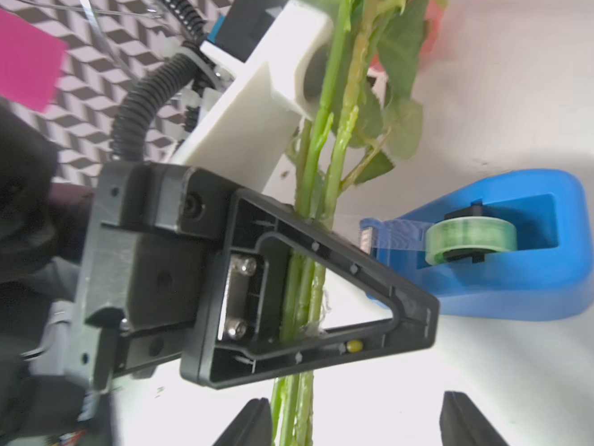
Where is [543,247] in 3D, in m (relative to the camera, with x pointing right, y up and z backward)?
(0.108, -0.010, -0.124)

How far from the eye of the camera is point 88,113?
55.2 centimetres

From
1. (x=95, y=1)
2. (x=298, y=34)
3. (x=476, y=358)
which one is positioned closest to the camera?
(x=298, y=34)

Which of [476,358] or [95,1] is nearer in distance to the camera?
[476,358]

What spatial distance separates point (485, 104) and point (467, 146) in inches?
1.24

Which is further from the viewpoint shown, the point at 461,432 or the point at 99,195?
the point at 99,195

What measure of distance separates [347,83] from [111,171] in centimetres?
8.8

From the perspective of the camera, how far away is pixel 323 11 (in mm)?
119

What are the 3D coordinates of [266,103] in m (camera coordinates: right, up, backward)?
(-0.012, 0.047, -0.130)

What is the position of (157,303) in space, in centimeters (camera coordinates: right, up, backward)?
(-4.3, -2.4, -9.7)

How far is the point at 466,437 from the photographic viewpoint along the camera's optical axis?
6.9cm

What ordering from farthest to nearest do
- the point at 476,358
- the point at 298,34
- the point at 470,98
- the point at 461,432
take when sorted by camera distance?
the point at 470,98 > the point at 476,358 > the point at 298,34 > the point at 461,432

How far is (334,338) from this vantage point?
0.102 meters

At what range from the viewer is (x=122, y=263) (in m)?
0.091

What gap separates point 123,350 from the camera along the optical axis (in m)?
0.097

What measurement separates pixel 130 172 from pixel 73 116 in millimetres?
575

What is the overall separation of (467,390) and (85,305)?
0.169m

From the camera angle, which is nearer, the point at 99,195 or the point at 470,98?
the point at 99,195

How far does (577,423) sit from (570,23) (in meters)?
0.217

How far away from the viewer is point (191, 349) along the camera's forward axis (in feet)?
0.355

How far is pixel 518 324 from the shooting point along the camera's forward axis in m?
0.142

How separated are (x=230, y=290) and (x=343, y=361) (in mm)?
45

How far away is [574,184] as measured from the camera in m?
0.116
